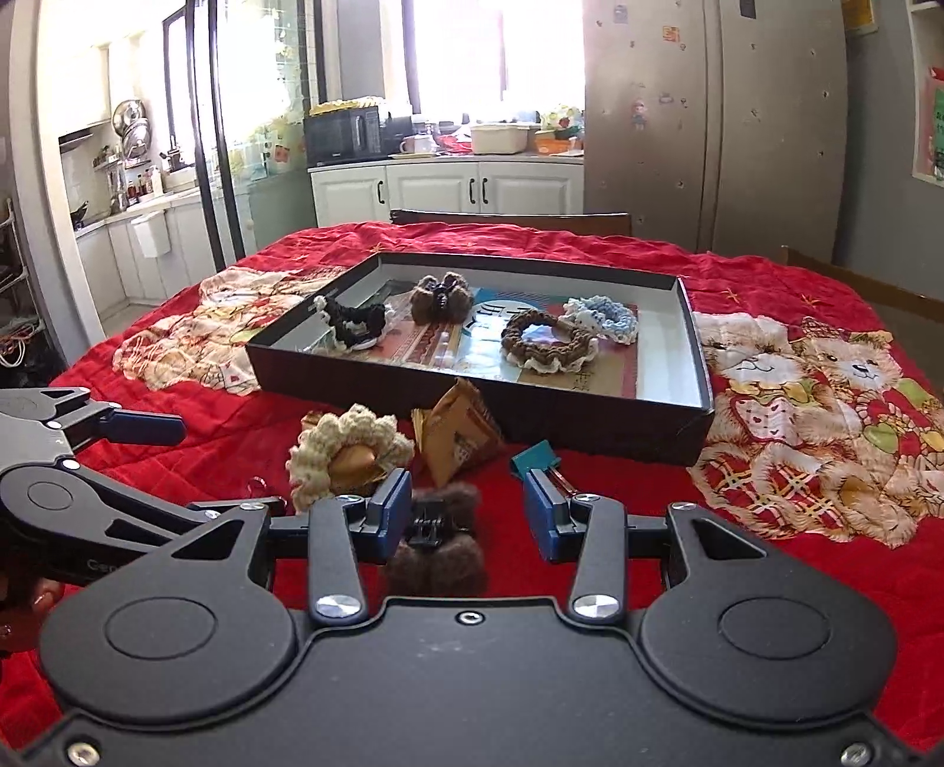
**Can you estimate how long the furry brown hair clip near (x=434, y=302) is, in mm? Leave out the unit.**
55

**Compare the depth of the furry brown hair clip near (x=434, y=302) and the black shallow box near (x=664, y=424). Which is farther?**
furry brown hair clip

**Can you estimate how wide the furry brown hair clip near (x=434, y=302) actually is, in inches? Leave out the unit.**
1.5

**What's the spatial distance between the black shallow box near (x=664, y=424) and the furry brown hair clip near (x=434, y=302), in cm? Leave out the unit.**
22.8

